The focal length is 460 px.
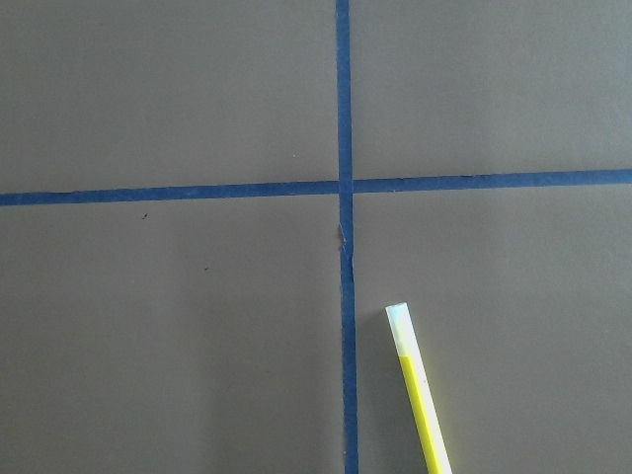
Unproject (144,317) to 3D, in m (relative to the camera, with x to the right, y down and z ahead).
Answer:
(-0.136, 0.064, 0.359)

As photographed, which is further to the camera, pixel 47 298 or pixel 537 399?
pixel 47 298

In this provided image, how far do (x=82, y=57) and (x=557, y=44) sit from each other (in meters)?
0.37

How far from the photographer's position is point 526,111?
1.096 ft

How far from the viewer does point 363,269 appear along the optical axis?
342 mm

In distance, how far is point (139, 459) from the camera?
14.00 inches

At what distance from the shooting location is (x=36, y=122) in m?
0.37

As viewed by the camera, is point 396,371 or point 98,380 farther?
point 98,380

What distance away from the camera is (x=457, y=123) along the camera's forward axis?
339 mm

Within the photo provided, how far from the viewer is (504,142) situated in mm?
335

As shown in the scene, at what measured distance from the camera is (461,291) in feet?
1.10

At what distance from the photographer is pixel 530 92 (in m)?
0.33

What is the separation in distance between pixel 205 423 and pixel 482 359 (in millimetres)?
214

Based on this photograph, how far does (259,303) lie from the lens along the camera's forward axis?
13.77 inches

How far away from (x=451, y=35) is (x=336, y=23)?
0.09m

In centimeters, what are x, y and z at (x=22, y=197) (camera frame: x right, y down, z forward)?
(-24.1, -3.1, 37.2)

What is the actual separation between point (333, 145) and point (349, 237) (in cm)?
7.1

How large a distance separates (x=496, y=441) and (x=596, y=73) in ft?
0.91

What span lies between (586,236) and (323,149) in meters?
0.20

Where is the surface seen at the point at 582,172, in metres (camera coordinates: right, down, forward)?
(0.191, -0.046, 0.329)

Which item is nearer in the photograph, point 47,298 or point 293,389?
point 293,389
